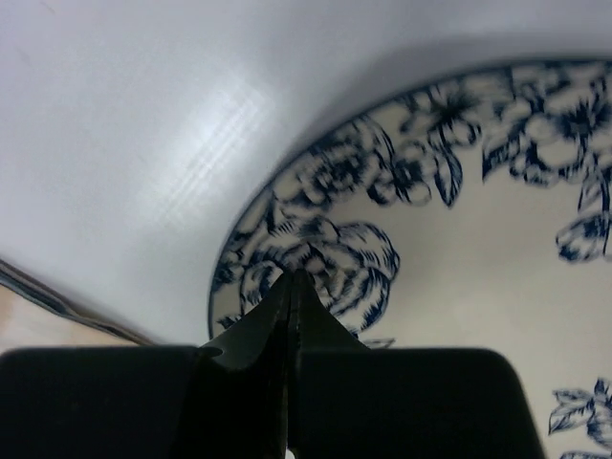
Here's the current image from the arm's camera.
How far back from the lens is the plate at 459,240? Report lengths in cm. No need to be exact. 14
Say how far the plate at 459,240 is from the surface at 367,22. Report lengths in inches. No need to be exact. 3
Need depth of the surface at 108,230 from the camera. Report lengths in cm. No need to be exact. 15
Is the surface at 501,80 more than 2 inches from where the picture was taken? yes
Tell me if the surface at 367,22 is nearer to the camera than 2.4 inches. no
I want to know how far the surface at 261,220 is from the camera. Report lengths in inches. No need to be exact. 5
